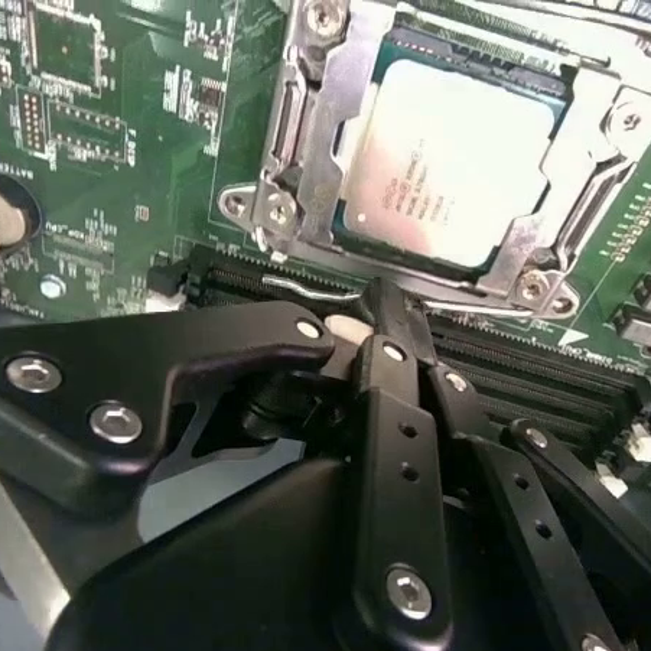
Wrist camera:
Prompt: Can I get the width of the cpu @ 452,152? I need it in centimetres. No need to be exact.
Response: ~4 cm

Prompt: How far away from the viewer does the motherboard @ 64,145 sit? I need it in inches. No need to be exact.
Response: ~6 in

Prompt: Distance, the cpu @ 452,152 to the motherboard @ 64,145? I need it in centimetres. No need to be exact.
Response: ~10 cm

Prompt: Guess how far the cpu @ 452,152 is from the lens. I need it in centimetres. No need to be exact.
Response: ~13 cm

